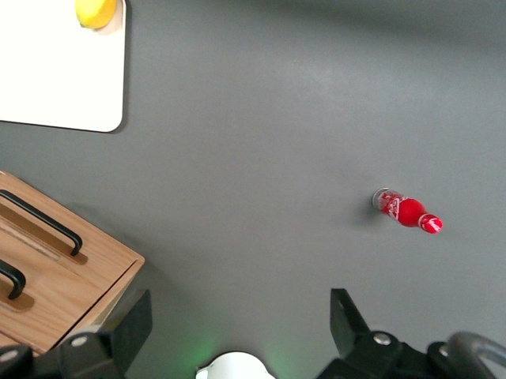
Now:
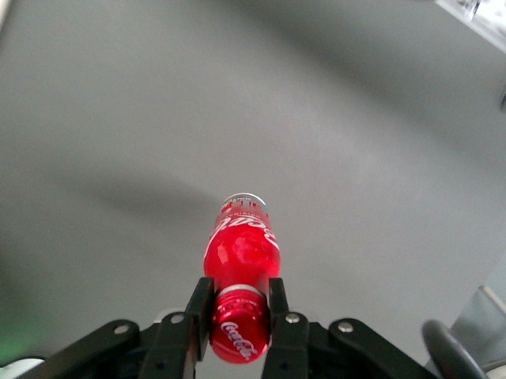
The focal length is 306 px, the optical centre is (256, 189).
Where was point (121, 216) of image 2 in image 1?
[259, 216]
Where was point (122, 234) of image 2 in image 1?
[264, 231]
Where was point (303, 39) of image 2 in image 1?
[360, 15]
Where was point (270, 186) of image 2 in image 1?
[372, 148]
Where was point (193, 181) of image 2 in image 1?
[307, 167]
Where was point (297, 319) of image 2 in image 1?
on the gripper
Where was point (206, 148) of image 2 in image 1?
[309, 136]
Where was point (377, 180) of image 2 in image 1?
[461, 110]
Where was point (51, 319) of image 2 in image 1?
[230, 317]
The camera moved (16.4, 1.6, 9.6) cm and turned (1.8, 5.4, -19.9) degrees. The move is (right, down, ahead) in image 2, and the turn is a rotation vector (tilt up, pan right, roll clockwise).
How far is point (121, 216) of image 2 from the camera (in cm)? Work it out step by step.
In image 1: (259, 216)
Lens distortion: small
Corrected for the turn = (259, 216) rotated by (-1.8, -5.4, 19.9) degrees = (220, 220)
Shift in x = 220 - 121 = 99 px
Pixels from centre = 220 - 256 = -36 px
Depth = (focal length × move right - pixels from centre × move ahead) / shift = (306 × 16.4 - (-36) × 9.6) / 99 = (5018.4 - (-345.6)) / 99 = 5364 / 99 = 54.2 cm
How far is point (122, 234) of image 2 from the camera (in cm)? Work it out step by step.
In image 1: (264, 231)
Lens distortion: small
Corrected for the turn = (264, 231) rotated by (-1.8, -5.4, 19.9) degrees = (219, 236)
Shift in x = 219 - 122 = 97 px
Pixels from centre = 219 - 256 = -37 px
Depth = (focal length × move right - pixels from centre × move ahead) / shift = (306 × 16.4 - (-37) × 9.6) / 97 = (5018.4 - (-355.2)) / 97 = 5373.6 / 97 = 55.4 cm
